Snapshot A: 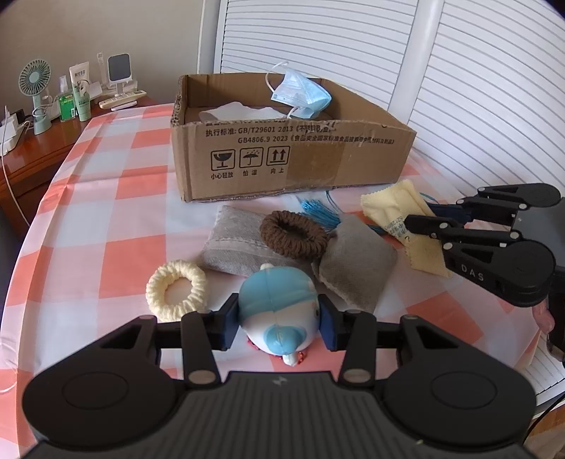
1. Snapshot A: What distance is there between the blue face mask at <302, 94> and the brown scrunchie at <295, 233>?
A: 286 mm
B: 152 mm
A
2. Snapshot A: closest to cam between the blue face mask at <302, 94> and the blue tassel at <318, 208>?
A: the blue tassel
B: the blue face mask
A
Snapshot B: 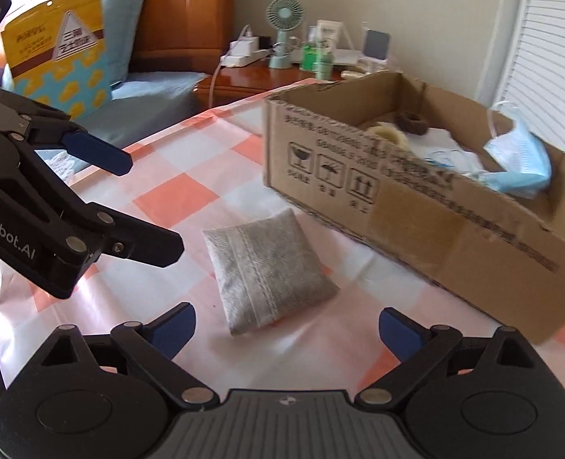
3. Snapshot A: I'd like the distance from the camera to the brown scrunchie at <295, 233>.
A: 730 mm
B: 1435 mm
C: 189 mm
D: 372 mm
C
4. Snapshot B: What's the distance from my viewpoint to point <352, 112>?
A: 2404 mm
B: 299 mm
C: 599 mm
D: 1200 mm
B
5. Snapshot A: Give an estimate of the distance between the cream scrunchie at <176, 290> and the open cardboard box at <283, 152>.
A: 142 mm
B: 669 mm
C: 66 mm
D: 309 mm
A
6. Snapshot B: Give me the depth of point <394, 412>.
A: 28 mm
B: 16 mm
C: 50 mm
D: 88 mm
C
